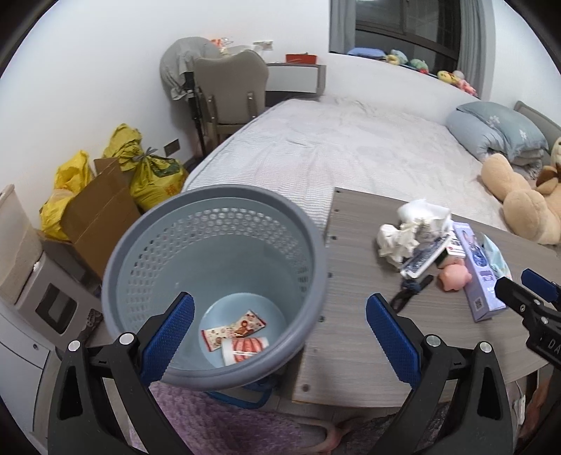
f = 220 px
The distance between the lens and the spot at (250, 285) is 17.2 inches.
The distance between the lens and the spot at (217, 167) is 23.3 inches.
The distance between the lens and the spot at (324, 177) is 21.3 inches.
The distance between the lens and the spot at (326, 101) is 48.4 inches.
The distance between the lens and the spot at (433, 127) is 43.6 inches.
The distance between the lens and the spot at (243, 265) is 15.5 inches.
